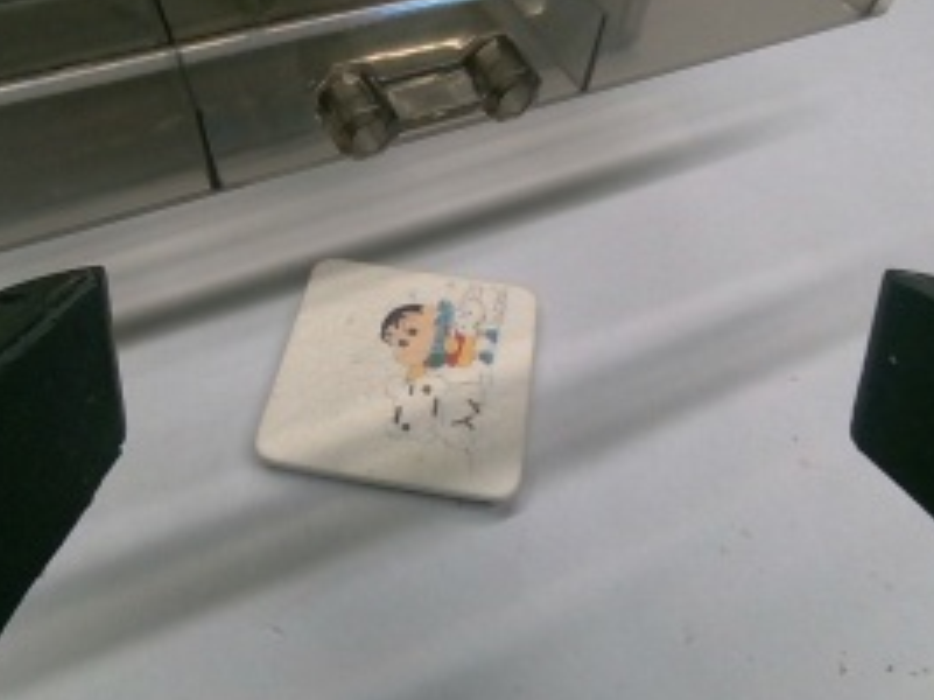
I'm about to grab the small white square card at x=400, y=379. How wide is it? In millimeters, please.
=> roughly 59 mm
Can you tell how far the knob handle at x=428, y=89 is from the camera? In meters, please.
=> About 0.122 m from the camera.
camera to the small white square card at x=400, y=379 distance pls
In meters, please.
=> Around 0.177 m.
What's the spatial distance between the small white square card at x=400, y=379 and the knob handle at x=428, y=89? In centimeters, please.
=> ~7.6 cm
